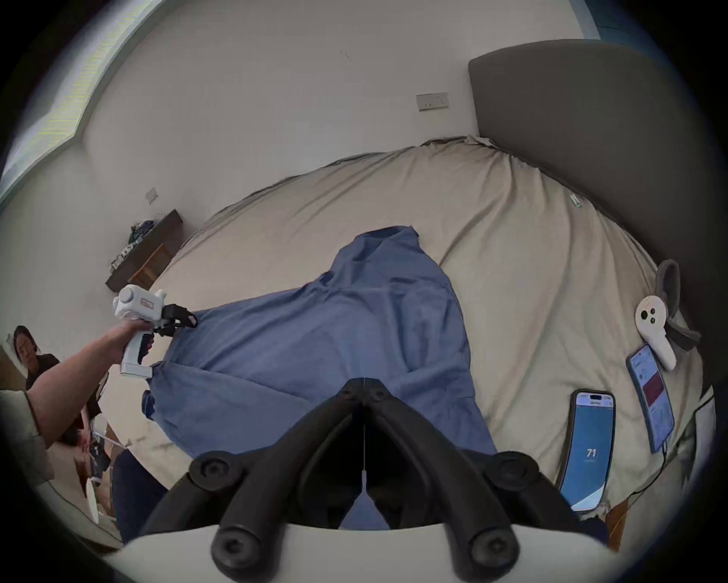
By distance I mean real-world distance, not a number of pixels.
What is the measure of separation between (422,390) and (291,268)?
37.6 cm

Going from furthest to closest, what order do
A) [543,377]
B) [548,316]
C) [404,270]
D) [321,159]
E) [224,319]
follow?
[321,159] → [224,319] → [404,270] → [548,316] → [543,377]

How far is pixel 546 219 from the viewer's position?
1.168 ft

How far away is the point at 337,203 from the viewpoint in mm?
657

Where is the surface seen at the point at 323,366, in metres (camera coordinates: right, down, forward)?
(-0.055, 0.103, 0.282)

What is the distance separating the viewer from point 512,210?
0.405 m

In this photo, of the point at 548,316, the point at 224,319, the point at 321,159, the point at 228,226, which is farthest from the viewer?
the point at 321,159

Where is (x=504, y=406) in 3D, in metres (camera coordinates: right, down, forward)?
(0.161, 0.130, 0.188)

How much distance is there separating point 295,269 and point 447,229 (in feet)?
1.108

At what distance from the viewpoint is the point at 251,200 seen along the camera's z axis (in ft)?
3.707

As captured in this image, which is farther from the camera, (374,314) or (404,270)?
(404,270)

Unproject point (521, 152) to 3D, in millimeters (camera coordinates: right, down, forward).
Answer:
(659, -585, 614)

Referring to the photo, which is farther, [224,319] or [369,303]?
[224,319]

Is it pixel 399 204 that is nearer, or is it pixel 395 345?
pixel 395 345

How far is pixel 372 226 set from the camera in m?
0.496

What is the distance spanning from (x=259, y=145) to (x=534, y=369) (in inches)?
60.54

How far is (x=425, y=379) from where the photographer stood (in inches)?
8.75

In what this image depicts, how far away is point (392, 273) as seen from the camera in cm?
35.6

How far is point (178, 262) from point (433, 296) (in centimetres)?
125.4

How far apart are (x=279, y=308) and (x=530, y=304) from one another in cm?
41.8

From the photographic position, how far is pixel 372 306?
321mm

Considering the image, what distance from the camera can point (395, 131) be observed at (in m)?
0.993

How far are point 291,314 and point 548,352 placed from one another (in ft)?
1.305
